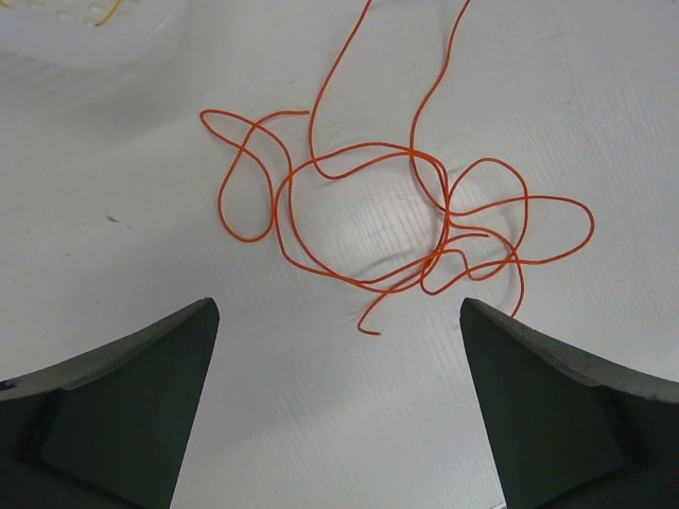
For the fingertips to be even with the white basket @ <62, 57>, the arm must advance sixteen centimetres.
